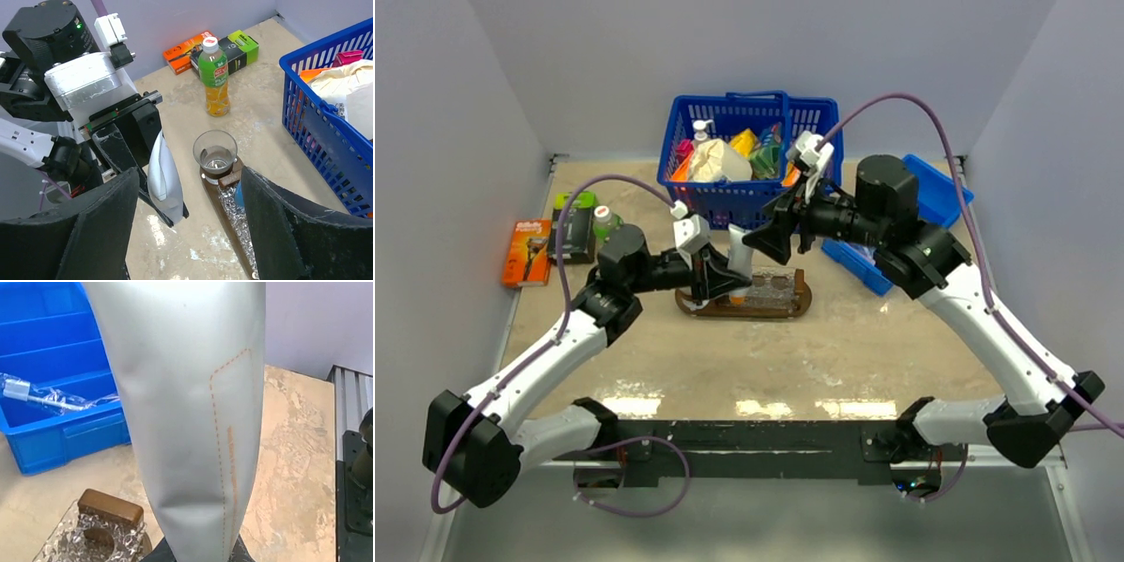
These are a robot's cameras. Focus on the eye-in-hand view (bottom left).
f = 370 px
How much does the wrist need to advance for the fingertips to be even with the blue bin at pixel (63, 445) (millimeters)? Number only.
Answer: 248
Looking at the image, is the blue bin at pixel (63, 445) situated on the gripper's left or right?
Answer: left
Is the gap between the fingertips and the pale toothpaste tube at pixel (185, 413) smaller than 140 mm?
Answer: Yep
